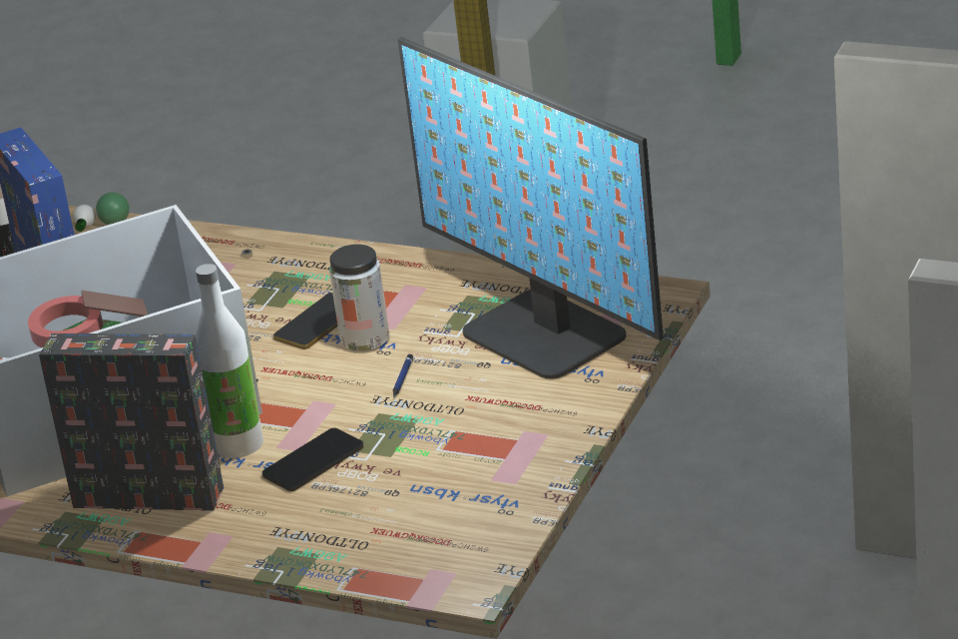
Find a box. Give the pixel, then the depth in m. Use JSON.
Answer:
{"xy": [132, 420], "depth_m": 3.931}

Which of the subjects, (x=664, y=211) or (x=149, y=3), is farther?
(x=149, y=3)

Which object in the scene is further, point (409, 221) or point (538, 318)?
point (409, 221)

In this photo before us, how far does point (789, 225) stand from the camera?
5.965m

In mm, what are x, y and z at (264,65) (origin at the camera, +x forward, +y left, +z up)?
(6904, 530, 628)

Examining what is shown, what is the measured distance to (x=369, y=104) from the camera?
6662 millimetres

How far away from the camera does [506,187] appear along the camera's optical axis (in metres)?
4.199

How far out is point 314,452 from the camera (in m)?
4.076

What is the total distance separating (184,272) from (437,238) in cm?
174.8

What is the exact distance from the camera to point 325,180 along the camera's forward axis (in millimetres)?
6360

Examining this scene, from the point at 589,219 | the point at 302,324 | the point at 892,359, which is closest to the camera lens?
the point at 589,219

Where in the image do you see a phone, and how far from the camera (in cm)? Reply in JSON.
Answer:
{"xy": [309, 324], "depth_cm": 438.5}

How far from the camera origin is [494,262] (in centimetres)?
450.6

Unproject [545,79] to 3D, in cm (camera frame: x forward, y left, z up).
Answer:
(570.3, -13.6, 49.1)

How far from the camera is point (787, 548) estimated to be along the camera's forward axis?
4992mm

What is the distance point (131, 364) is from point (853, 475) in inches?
60.23

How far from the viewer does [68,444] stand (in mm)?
3974

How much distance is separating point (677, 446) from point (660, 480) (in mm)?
113

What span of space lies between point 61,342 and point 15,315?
1.283 ft
